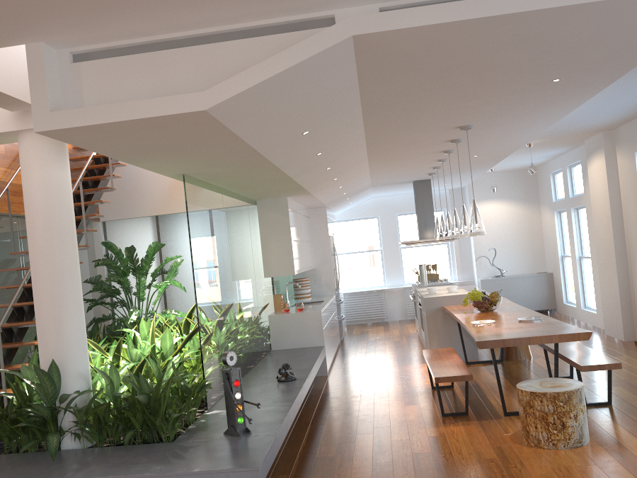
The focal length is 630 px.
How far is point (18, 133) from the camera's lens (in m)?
4.35

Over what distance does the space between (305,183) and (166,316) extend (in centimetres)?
250

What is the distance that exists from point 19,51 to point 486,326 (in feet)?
14.3

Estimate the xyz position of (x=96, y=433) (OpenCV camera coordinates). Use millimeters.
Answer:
(-1497, 1313, 4192)

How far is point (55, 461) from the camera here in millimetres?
3979

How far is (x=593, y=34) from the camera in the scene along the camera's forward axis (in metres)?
3.34

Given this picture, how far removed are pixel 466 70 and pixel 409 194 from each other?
9034mm

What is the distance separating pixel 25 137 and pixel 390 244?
921 cm

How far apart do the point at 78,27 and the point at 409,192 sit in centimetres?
993

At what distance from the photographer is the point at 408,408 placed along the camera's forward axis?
5.85m

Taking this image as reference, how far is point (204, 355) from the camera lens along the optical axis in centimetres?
501

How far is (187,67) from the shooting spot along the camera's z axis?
125 inches

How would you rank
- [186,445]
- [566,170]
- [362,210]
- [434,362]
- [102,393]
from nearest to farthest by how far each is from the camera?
[186,445], [102,393], [434,362], [566,170], [362,210]

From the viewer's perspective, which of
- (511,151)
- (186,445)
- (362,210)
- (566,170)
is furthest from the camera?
(362,210)

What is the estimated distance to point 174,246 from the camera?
8678 millimetres

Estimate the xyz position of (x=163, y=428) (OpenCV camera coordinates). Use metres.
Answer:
(-1.03, 1.26, 4.13)

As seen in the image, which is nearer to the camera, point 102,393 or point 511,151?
point 102,393

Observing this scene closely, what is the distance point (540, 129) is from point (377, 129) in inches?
76.7

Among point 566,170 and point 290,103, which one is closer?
point 290,103

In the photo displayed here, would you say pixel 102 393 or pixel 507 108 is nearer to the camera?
pixel 102 393

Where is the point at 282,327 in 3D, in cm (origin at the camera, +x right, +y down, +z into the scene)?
(-45, 111, 785)

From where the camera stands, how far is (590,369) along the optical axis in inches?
203

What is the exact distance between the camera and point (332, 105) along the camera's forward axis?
13.3 ft
